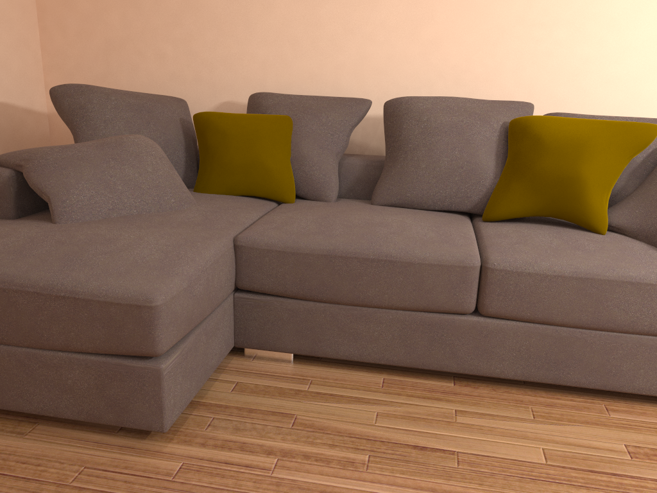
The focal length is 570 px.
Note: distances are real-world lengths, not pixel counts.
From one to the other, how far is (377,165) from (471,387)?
52.8 inches

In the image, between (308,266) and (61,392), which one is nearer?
(61,392)

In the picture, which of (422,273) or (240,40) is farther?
(240,40)

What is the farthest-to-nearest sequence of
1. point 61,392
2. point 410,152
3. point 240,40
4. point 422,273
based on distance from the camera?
point 240,40
point 410,152
point 422,273
point 61,392

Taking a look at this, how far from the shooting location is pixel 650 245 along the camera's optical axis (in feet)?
7.55

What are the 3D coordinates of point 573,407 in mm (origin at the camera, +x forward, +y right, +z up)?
(2184, 940, -619)

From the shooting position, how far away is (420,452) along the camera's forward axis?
1.89 metres

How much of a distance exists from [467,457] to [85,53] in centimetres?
340

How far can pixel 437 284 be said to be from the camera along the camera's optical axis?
221 centimetres

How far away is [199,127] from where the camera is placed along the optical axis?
310cm

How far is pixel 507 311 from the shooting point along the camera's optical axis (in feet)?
7.19

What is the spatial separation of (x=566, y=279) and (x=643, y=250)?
40 centimetres

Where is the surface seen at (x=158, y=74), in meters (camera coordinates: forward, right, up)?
(3.69, -1.10, 1.11)

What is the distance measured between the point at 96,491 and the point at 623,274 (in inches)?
75.0

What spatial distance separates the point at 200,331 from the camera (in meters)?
2.07

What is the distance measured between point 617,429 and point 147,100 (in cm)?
275

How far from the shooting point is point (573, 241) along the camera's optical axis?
234 centimetres

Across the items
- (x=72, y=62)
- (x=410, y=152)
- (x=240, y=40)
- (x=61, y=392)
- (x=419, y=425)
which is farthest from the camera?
(x=72, y=62)

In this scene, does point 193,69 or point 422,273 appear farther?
point 193,69

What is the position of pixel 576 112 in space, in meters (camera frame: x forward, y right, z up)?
(3.29, 1.43, 0.77)

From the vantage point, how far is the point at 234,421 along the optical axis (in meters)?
2.03

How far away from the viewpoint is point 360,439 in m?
1.95

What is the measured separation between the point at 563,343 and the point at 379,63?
2007mm
